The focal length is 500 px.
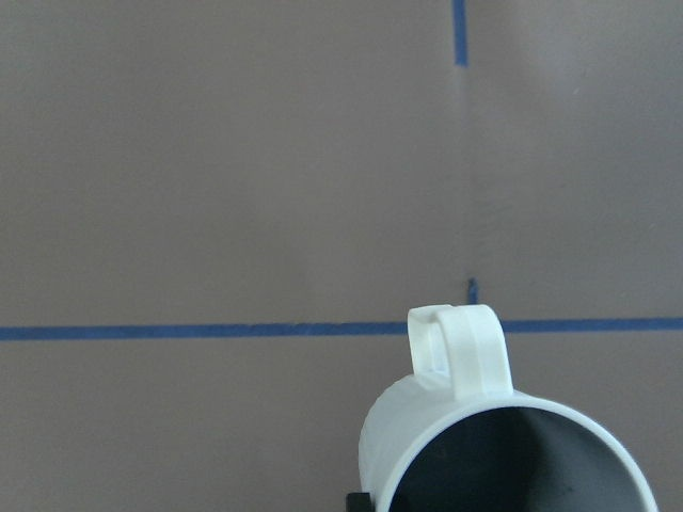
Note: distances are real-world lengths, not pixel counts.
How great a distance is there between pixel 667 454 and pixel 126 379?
1.384ft

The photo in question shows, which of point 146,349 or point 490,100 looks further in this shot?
point 490,100

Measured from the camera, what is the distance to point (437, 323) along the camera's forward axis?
197 millimetres

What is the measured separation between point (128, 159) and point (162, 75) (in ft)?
0.22

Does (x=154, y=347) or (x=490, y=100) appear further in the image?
(x=490, y=100)

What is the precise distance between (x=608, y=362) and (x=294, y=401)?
0.25 metres

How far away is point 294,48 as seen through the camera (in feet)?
1.24

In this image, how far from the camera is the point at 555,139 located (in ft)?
1.29

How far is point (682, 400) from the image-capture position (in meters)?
0.39

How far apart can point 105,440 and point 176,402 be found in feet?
0.19

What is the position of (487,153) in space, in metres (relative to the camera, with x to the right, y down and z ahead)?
(0.113, -0.083, 0.387)

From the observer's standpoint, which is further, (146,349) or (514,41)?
(514,41)

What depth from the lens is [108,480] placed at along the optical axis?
14.08 inches

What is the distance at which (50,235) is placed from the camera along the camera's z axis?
0.36 metres

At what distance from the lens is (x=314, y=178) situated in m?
0.38

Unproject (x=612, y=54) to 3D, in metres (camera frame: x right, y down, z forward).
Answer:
(0.217, -0.164, 0.397)

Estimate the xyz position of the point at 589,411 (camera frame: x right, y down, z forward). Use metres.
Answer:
(0.194, 0.119, 0.388)

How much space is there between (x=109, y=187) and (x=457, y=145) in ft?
0.86

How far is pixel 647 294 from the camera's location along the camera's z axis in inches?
15.52

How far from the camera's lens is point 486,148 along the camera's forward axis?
0.39m

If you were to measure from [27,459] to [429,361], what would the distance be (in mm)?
314
